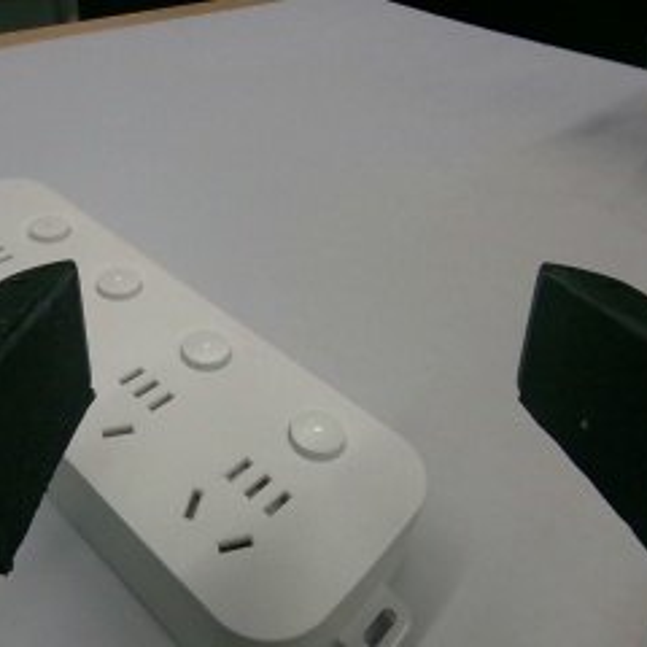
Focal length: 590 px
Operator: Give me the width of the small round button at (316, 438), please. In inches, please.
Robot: 0.6 in
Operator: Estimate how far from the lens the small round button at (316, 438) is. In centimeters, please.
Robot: 15.1 cm
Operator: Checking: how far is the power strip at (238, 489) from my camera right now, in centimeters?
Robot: 13.9 cm
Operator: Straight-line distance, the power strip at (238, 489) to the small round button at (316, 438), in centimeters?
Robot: 2.5 cm
